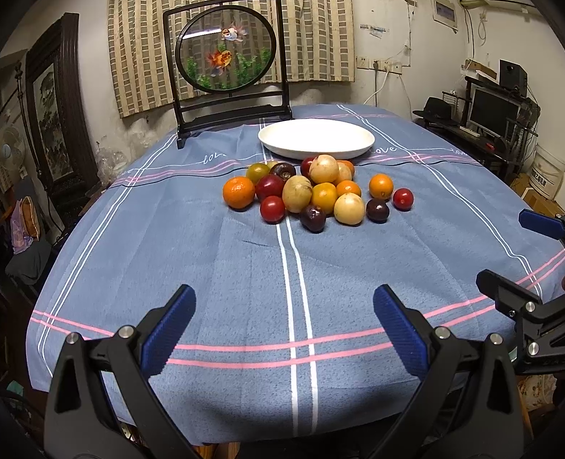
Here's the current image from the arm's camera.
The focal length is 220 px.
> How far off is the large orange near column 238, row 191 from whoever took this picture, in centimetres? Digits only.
28.6
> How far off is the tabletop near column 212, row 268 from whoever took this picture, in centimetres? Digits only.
22.1
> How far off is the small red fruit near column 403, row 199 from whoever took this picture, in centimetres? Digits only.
26.7
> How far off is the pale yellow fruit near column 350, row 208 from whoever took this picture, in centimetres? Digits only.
24.6
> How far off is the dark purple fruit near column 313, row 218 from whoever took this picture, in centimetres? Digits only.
24.8
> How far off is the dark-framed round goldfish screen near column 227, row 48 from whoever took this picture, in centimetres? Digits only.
46.9
